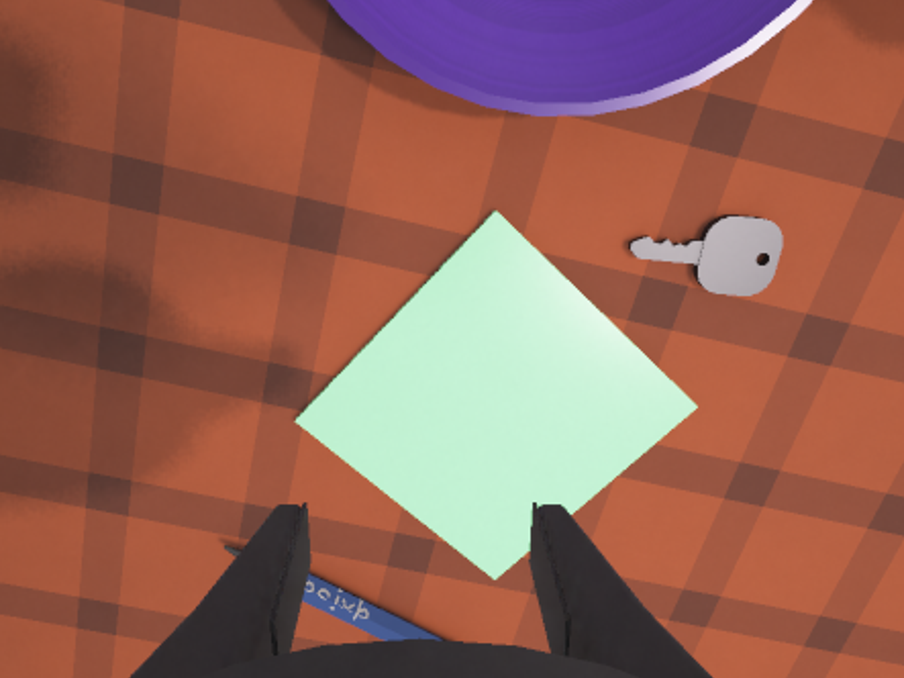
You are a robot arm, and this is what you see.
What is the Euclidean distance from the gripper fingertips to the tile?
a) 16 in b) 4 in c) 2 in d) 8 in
b) 4 in

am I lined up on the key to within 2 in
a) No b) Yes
a) No

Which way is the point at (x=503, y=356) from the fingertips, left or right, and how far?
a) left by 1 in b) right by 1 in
b) right by 1 in

